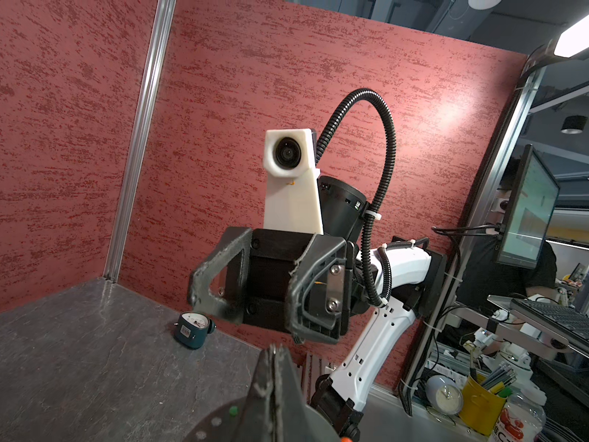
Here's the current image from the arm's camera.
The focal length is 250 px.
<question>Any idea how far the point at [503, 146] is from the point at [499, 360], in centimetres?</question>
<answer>90.0</answer>
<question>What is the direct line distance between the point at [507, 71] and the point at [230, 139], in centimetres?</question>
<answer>76.2</answer>
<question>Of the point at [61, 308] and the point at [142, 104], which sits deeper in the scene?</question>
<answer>point at [142, 104]</answer>
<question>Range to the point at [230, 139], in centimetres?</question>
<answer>77.1</answer>
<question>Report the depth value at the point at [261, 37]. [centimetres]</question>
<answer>73.4</answer>
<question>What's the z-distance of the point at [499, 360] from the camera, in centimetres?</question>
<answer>111.4</answer>
